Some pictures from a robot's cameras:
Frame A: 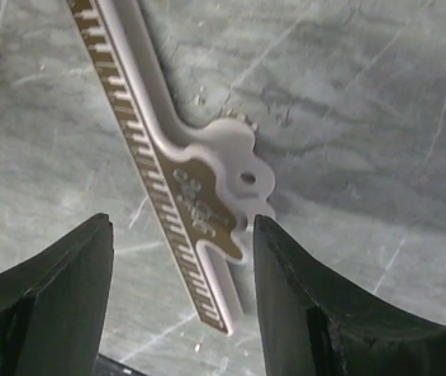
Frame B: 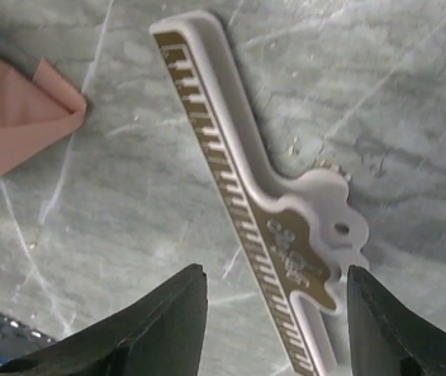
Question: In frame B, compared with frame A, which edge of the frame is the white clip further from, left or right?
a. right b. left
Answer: b.

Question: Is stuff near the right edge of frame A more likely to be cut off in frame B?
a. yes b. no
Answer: a.

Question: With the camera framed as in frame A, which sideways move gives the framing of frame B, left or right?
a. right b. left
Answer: b.

